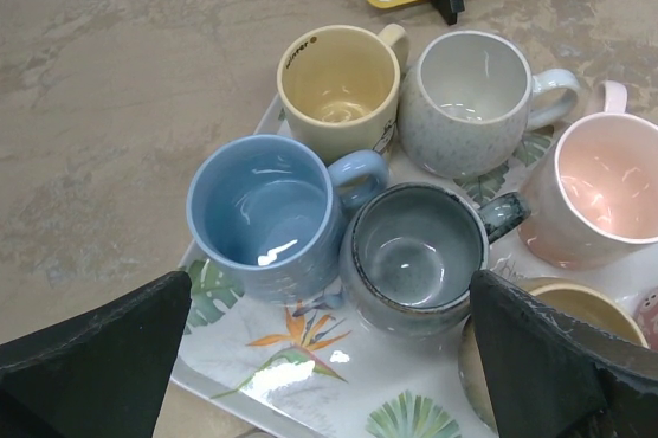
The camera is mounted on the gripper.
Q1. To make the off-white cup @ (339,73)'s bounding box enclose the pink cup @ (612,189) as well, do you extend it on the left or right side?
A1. Right.

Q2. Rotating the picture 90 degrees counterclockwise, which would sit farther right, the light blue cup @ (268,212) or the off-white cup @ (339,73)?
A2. The light blue cup.

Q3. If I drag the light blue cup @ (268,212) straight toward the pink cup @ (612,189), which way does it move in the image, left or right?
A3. Right.

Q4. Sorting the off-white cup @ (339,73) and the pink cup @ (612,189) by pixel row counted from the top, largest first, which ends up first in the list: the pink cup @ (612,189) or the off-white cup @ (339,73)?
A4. The pink cup.

